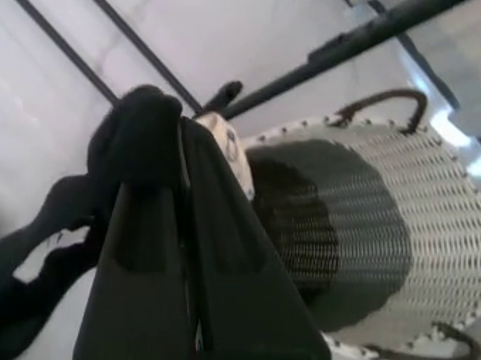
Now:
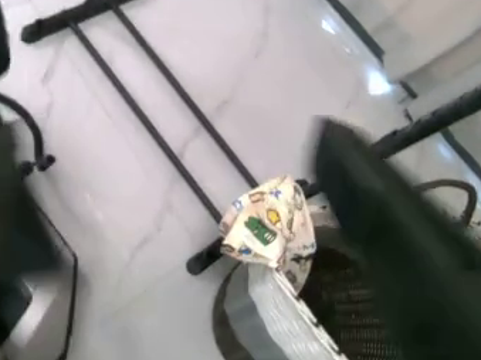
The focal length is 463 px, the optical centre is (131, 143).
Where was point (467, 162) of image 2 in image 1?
[401, 40]
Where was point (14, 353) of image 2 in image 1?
out of view
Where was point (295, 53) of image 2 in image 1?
out of view
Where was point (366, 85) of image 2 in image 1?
out of view
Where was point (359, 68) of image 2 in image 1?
out of view
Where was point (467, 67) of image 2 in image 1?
out of view
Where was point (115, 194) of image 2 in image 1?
[27, 127]
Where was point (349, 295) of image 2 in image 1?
[288, 201]
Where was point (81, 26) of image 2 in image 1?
out of view
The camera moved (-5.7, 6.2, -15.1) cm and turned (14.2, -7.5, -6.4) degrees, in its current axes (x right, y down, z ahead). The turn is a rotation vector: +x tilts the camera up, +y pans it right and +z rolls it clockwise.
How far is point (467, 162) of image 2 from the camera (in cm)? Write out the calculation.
Same point in image 1: (401, 40)
Lens distortion: too large to triangulate
Depth ≈ 139.1 cm
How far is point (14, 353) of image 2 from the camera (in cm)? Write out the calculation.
Same point in image 1: out of view, so can't triangulate
Depth ≈ 67.7 cm
